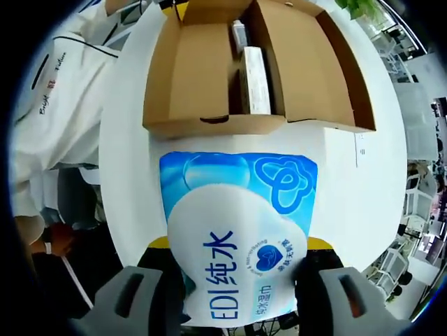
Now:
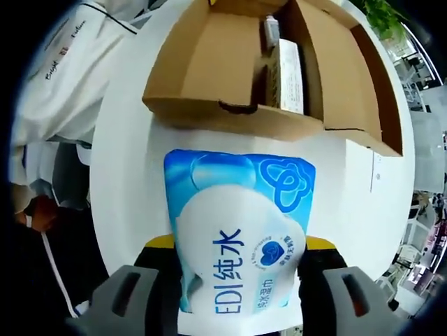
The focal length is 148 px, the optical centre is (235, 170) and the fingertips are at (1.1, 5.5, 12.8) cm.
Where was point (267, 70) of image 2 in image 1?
[239, 74]
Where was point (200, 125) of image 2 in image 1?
[189, 134]
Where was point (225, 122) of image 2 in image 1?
[207, 129]
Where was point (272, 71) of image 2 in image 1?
[242, 76]
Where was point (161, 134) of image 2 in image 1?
[159, 146]
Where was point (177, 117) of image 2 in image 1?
[170, 132]
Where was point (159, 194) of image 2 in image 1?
[158, 198]
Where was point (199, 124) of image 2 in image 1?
[188, 134]
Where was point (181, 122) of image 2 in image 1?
[174, 134]
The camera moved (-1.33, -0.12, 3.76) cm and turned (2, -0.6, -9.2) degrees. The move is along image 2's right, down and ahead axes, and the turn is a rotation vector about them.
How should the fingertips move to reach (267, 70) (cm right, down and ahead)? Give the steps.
Match in image 1: (239, 74)
Lens distortion: too large to triangulate
Depth by eye ~ 18.1 cm
Right of the camera ~ 4.8 cm
Down from the camera ~ -15.0 cm
Offset = (right, down, depth) - fingertips = (4.8, -15.0, 18.1) - (1.1, 5.5, 12.8) = (3.7, -20.5, 5.3) cm
Between the fingers? no
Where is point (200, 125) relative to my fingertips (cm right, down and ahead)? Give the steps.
Match in image 1: (189, 134)
Lens distortion: small
Without the rotation = (189, 134) rotated by (-2, 0.6, 9.2) degrees = (197, 133)
Shift in y = 133 - 125 = 8 px, too small to triangulate
Depth by eye ~ 16.4 cm
Right of the camera ~ -4.1 cm
Down from the camera ~ -5.3 cm
Offset = (right, down, depth) - fingertips = (-4.1, -5.3, 16.4) - (1.1, 5.5, 12.8) = (-5.2, -10.8, 3.6) cm
Between the fingers? no
